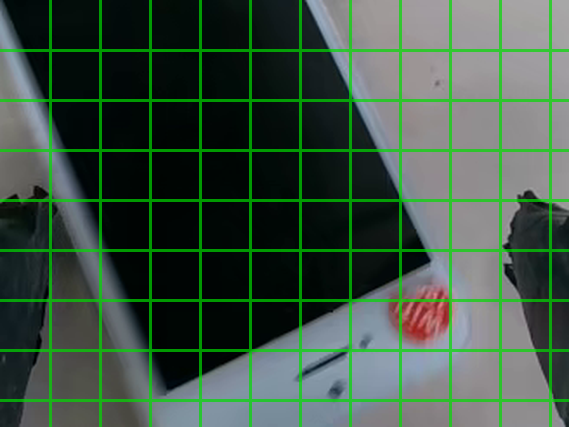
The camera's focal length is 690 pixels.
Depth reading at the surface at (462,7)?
13.4 centimeters

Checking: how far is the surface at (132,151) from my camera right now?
10.4 centimeters

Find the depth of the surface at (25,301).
8.2 centimeters

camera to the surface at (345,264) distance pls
11.0 centimeters

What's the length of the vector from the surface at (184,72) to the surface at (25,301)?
4.6 centimeters

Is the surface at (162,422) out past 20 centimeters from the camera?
nope

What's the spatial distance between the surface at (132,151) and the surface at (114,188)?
0.7 centimeters

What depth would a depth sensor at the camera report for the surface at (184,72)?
11.0 centimeters

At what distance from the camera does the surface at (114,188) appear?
10.2 centimeters

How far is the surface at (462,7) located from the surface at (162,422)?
9.4 centimeters

